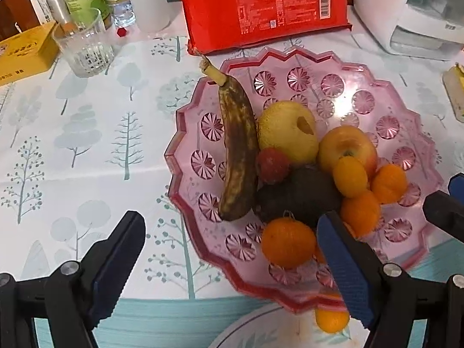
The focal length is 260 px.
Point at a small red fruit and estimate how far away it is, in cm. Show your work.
Pixel: (271, 162)
Edge pixels: (273, 147), (273, 184)
Span in pixels = 184 − 147 = 37 px
Physical span ≈ 3.1 cm
Distance from the camera = focal length × physical span ÷ span in pixels = 260 × 3.1 ÷ 37 = 21.8 cm
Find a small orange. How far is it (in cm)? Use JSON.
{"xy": [390, 183], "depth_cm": 21.8}
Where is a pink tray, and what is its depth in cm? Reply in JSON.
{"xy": [342, 92], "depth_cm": 29.8}
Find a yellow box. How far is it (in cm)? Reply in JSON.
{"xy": [28, 54], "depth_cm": 34.8}
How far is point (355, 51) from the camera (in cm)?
40.0
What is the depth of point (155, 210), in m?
0.268
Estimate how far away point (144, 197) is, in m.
0.275
